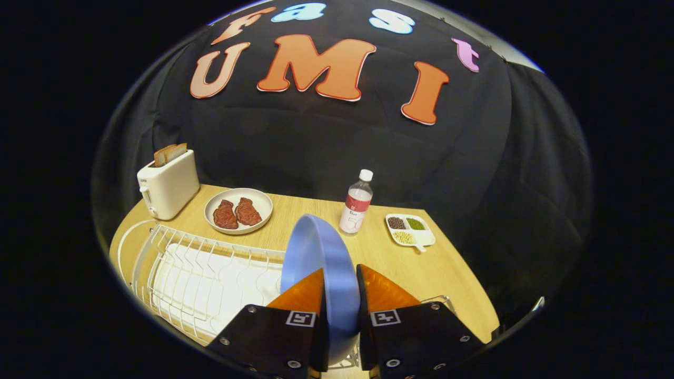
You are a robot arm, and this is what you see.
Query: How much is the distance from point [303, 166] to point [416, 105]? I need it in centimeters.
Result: 47.5
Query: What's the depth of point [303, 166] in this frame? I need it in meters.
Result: 0.585
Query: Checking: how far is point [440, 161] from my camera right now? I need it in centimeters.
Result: 60.3
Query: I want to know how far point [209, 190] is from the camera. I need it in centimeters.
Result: 47.0
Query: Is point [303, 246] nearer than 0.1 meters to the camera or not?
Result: no
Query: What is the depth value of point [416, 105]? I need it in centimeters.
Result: 48.0
